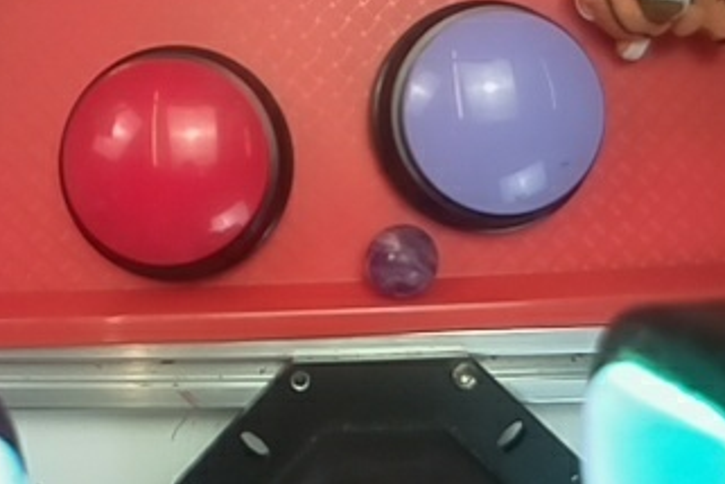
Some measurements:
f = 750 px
If a pan meant to centre the red button at pixel x=172, y=161 went the right way but far too far, which edge of the view would the red button at pixel x=172, y=161 drift toward, left or right?
Right.
Suppose the arm on whichever side of the frame is closer handles the red button at pixel x=172, y=161. Is that the left-side arm?
Yes.
For someone behind the camera facing the same way, is the purple-blue button at pixel x=495, y=114 on their right-hand side?
Yes.
